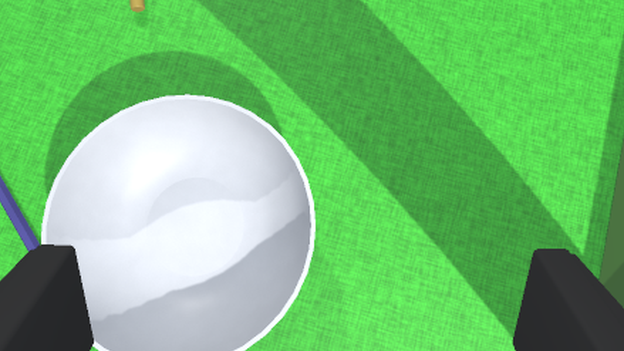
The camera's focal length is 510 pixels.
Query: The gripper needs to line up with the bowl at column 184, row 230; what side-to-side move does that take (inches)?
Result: 3.8in to the left, roughly.
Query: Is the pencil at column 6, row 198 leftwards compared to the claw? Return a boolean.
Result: True
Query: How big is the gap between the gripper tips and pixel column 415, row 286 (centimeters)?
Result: Distance is 30.5cm.
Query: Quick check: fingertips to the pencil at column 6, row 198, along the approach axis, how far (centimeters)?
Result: Approximately 24.7cm.
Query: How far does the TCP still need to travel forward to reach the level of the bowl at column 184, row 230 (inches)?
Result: Approximately 9.4in.
